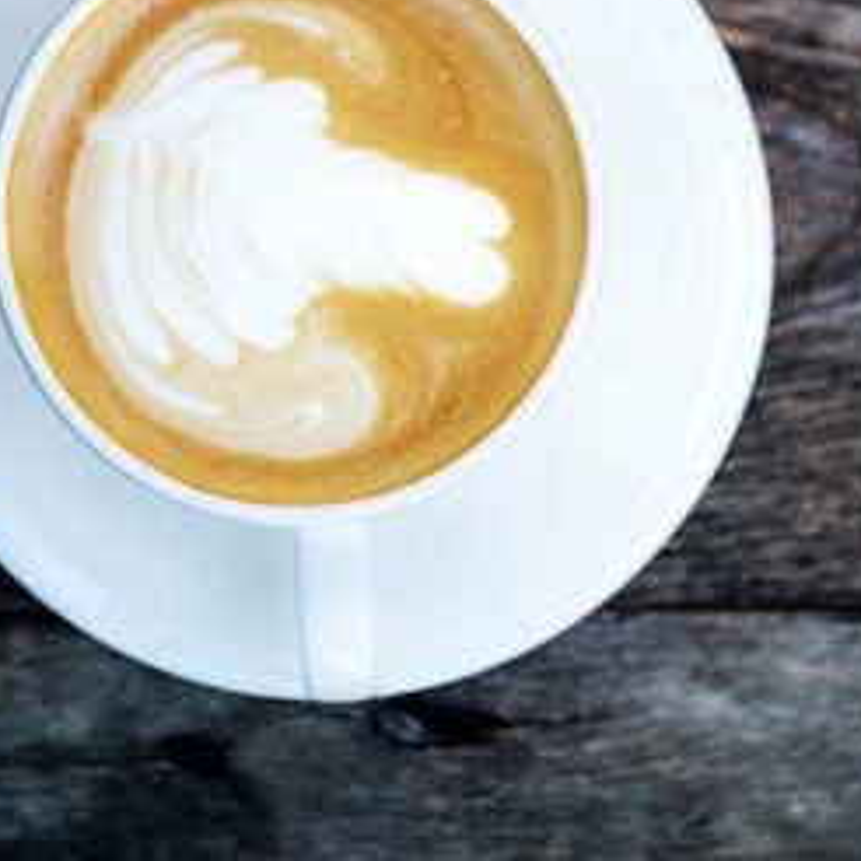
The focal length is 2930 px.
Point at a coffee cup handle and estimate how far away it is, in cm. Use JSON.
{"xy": [334, 614], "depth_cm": 46.3}
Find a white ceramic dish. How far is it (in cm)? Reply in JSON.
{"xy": [572, 442], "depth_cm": 49.6}
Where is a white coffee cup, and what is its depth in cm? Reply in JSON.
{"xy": [309, 523], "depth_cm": 45.8}
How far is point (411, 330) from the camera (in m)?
0.471
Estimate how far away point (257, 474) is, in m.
0.470
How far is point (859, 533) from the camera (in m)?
0.537
